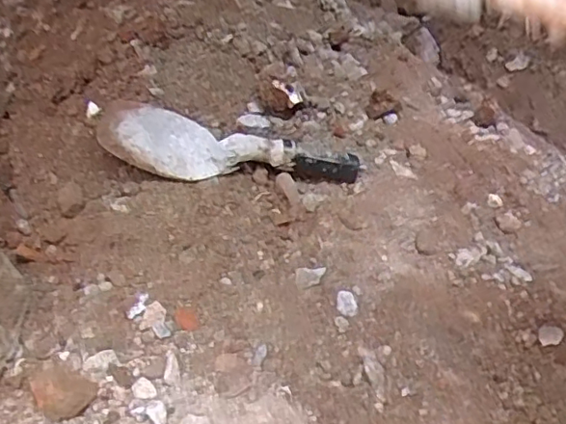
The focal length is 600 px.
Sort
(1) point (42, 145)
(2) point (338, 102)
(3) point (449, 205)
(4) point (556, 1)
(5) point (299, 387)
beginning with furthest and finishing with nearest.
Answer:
(2) point (338, 102) → (3) point (449, 205) → (1) point (42, 145) → (5) point (299, 387) → (4) point (556, 1)

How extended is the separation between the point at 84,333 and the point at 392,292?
11.04 inches

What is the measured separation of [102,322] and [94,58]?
11.72 inches

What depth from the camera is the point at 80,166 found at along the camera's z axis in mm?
596

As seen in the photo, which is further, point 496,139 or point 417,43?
point 417,43

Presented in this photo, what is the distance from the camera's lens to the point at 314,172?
62.9 cm

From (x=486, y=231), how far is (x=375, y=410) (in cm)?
26.7

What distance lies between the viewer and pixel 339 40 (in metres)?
0.900

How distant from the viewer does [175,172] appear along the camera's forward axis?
58.7 cm

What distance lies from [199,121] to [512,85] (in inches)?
32.40

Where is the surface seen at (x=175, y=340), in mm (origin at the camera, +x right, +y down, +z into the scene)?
(-91, 109, 508)

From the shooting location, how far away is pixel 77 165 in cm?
59.7

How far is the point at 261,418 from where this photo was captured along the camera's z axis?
1.524 ft

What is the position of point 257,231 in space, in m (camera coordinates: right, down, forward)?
(-0.024, 0.019, 0.585)

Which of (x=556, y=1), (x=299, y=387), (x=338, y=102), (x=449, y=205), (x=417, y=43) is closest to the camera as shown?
(x=556, y=1)

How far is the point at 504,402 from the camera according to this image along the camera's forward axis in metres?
0.531

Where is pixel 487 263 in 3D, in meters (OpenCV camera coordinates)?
(0.213, 0.054, 0.625)

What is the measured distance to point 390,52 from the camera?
0.940 m

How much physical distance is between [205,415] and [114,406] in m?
0.074

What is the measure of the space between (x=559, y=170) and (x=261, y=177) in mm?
400

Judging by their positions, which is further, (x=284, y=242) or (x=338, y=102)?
(x=338, y=102)

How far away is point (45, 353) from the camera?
500mm

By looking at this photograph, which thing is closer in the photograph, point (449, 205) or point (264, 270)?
point (264, 270)
